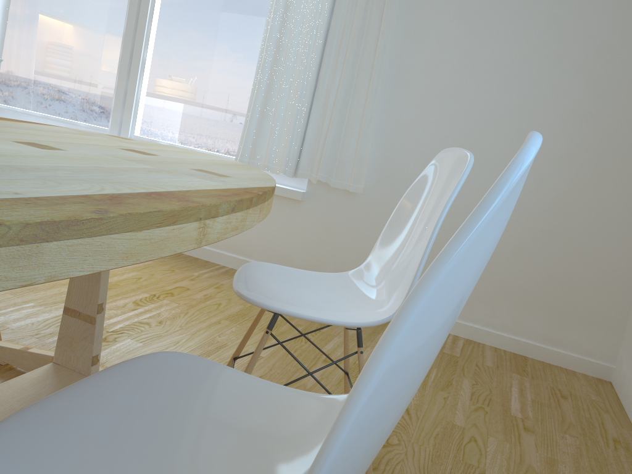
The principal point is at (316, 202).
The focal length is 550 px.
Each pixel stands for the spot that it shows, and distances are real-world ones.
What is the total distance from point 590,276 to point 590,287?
56mm

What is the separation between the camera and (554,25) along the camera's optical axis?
103 inches

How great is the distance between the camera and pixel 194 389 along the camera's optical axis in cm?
80

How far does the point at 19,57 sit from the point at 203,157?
2891mm

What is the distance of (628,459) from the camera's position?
6.08 feet

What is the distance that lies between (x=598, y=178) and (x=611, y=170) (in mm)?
68

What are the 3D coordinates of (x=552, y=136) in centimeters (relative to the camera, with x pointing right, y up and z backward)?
(114, 32, -264)

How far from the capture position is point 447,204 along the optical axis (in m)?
1.22

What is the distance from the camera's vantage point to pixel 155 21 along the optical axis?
346cm

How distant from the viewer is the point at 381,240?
1574 mm

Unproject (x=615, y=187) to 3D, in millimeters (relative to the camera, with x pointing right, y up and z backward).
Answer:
(1403, 68, -2558)

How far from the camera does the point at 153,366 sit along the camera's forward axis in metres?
0.82

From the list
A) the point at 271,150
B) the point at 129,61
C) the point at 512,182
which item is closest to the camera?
the point at 512,182

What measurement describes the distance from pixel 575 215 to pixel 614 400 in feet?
2.74

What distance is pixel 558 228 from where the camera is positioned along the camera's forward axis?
265cm

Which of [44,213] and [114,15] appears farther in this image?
[114,15]

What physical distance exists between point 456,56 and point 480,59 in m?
0.12

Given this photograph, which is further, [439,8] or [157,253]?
[439,8]

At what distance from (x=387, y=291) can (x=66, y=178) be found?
2.82 ft

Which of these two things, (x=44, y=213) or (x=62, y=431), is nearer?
(x=44, y=213)

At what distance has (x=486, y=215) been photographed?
398 millimetres

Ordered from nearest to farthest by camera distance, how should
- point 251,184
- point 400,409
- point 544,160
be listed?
1. point 400,409
2. point 251,184
3. point 544,160

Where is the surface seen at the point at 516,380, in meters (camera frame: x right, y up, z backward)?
(0.87, -0.77, -2.37)
